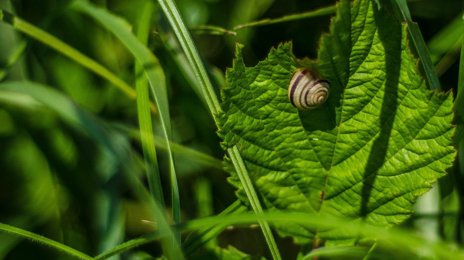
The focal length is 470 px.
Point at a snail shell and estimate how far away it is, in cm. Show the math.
Position in the image: (307, 89)
Opposite edges: (296, 70), (318, 106)
Size in pixels = √((318 - 296)² + (106 - 70)²) = 42 px
True size ≈ 1.7 cm
Depth = focal length × true size / size in pixels = 470 × 1.7 / 42 = 19.0 cm
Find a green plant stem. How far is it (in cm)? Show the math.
Position in the image: (291, 17)
Opposite edges: (234, 27), (335, 9)
Size in pixels = √((335 - 234)² + (27 - 9)²) = 103 px
True size ≈ 5.3 cm
Depth = focal length × true size / size in pixels = 470 × 5.3 / 103 = 24.2 cm
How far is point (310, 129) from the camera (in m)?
0.196
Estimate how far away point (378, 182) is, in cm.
19.0
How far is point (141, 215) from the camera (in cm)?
29.1
